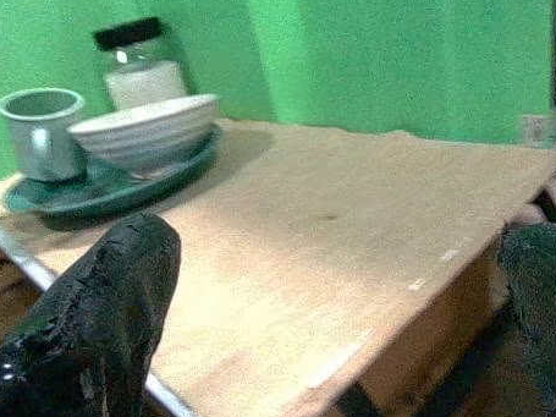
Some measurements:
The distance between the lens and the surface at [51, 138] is 507 mm.
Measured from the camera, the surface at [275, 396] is 227 mm away.
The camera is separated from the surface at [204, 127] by 491 mm.
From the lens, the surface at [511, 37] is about 360 mm away.
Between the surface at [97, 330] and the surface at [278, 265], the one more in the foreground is the surface at [97, 330].
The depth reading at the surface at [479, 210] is 322 mm.
